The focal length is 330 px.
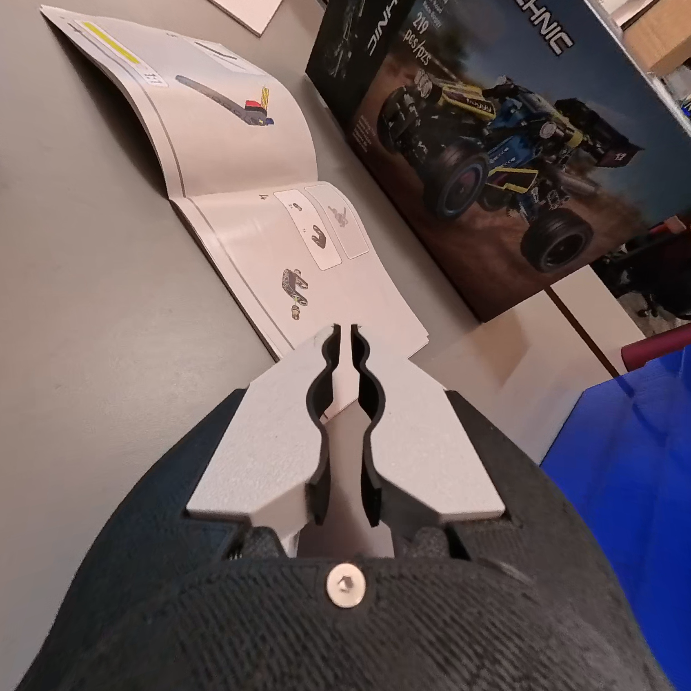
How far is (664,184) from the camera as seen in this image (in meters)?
0.169

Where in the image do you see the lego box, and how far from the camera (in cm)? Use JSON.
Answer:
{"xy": [485, 134], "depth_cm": 20.9}

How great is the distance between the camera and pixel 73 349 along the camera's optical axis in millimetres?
121

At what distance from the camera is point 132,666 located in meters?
0.040

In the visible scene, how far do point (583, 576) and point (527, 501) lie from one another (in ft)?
0.045

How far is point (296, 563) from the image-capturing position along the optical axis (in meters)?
0.051

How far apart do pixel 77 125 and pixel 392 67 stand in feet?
0.632

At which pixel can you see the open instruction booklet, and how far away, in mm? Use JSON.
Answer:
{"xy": [251, 143], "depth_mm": 191}

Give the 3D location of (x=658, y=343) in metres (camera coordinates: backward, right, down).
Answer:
(-0.365, 0.348, -0.001)

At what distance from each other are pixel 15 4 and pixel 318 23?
0.266m

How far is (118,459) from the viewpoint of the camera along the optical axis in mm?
114

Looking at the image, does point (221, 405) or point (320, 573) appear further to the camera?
point (221, 405)

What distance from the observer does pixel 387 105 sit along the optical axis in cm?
24.2

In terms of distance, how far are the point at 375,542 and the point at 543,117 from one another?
0.241m

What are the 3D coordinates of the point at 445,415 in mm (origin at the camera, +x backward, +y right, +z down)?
(-85, 26, 19)

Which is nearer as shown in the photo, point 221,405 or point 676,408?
point 221,405

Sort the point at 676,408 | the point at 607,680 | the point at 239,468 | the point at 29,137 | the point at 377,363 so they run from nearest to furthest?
1. the point at 607,680
2. the point at 239,468
3. the point at 377,363
4. the point at 29,137
5. the point at 676,408

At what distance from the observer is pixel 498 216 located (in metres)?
0.223

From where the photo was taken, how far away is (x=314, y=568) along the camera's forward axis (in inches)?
1.98

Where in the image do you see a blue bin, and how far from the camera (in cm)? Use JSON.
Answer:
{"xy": [653, 516], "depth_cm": 12.8}
